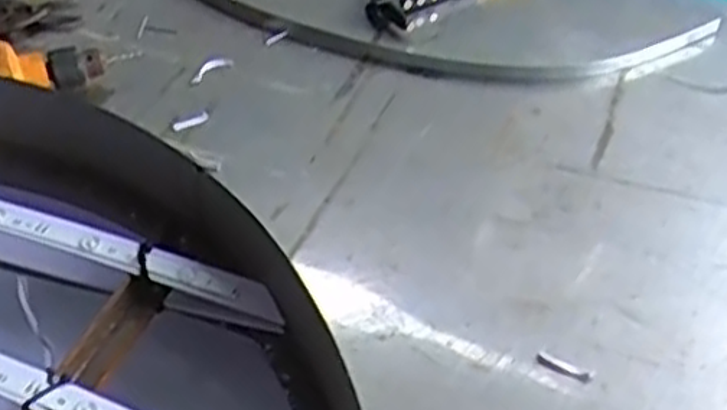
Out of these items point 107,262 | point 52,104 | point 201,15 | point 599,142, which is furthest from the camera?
point 201,15

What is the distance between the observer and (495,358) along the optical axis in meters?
0.75

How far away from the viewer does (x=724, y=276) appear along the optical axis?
2.718 ft

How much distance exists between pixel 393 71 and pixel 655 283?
398 millimetres

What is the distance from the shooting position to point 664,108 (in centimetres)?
102.0

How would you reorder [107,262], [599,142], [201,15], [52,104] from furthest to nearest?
[201,15] > [599,142] > [52,104] > [107,262]

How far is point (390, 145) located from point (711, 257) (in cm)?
33.0

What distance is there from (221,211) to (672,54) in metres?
0.63

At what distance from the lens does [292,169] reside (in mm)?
936

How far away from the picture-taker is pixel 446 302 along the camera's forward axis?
80.9 cm

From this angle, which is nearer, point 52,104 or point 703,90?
point 52,104

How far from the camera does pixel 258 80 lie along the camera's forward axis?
1.03 m

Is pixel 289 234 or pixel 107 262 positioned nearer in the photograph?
pixel 107 262

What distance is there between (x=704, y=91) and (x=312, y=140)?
1.473ft

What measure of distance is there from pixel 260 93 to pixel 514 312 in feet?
1.31

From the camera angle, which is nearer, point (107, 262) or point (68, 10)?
point (107, 262)

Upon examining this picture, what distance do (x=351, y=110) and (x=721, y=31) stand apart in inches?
18.64

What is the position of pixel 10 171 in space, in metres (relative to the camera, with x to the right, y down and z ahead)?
(-0.312, -0.030, 0.818)

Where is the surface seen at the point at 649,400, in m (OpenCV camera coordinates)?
(0.228, 0.156, 0.737)

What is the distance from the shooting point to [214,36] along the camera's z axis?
3.553 ft

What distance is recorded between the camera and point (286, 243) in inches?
34.06

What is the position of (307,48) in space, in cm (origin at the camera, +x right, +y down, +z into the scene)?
(-6.6, -18.5, 108.6)

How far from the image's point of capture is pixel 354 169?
3.057 feet
